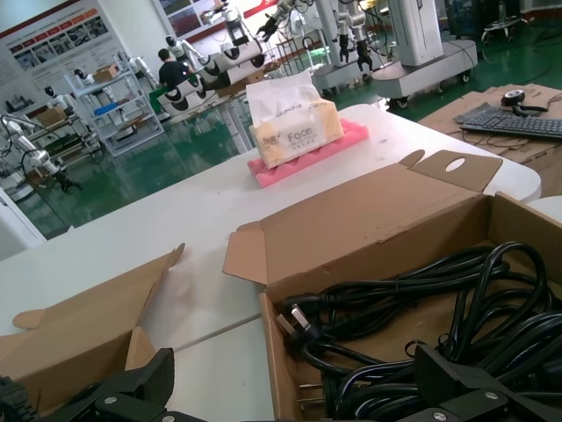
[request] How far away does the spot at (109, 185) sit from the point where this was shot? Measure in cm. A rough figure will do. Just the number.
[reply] 420
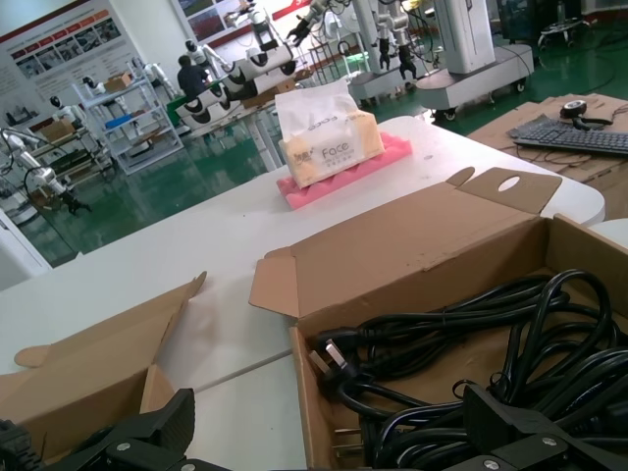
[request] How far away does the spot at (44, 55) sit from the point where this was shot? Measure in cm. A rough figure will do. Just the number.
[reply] 546
